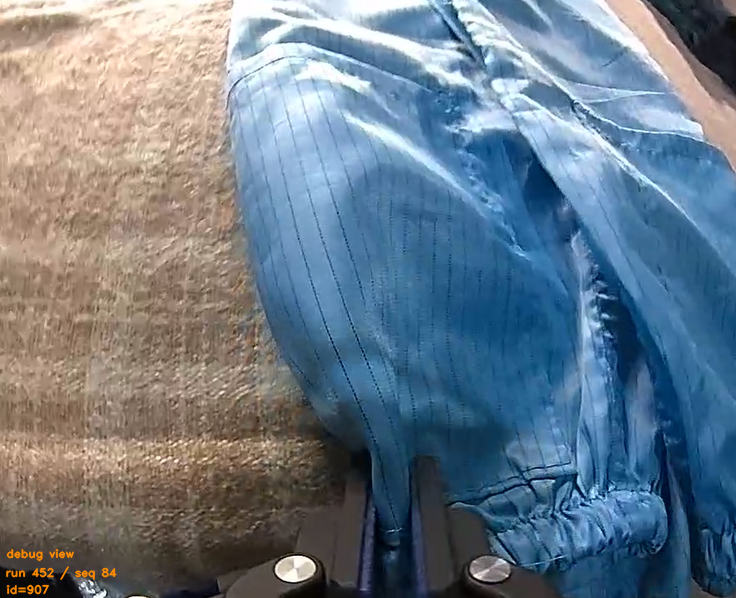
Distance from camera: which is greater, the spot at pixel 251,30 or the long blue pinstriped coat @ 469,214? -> the spot at pixel 251,30
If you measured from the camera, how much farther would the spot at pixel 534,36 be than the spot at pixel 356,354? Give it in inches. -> 5.1 inches
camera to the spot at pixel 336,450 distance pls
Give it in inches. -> 5.3 inches
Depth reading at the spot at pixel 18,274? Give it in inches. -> 5.2 inches
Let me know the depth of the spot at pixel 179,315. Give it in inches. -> 5.6 inches
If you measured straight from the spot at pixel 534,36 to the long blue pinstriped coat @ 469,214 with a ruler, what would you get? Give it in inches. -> 6.6 inches
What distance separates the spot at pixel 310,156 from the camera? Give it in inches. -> 5.9 inches
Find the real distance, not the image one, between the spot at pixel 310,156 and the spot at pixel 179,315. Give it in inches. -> 2.4 inches
